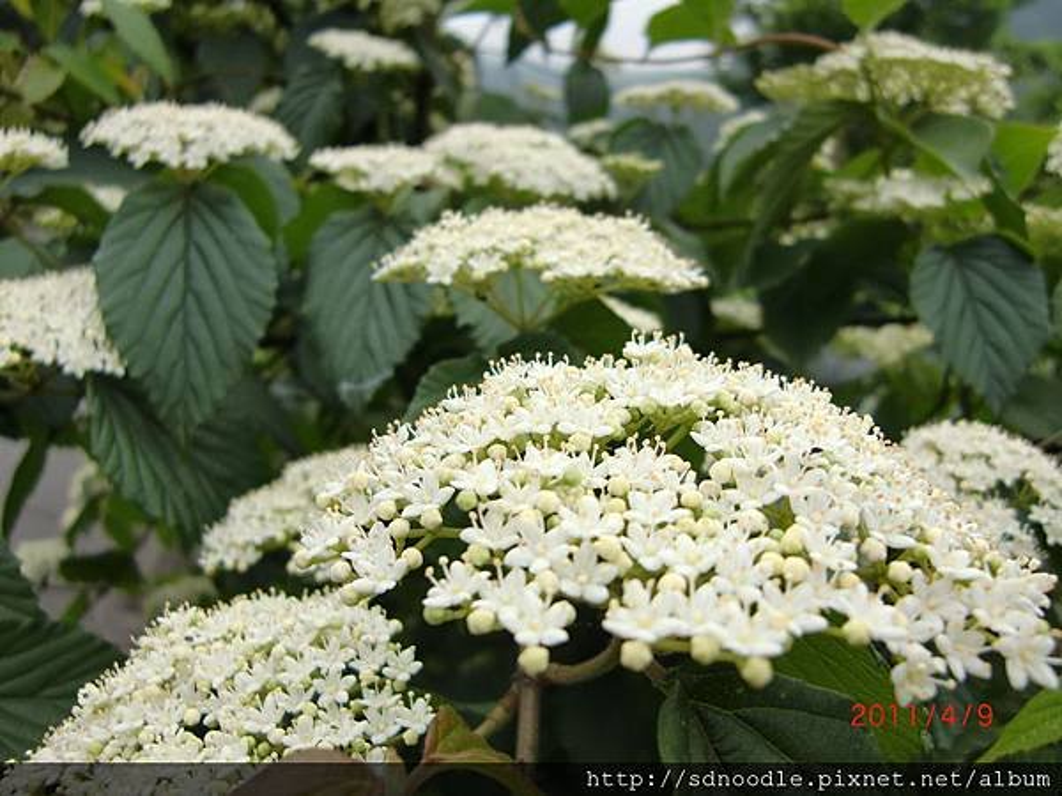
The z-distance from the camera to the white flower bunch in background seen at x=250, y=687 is 10 in.
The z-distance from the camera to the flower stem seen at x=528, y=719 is 10 in.
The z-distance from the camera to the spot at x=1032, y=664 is 9 in.
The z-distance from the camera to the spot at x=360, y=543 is 10 in.
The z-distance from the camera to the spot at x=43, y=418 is 15 in.
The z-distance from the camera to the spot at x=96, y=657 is 12 in.
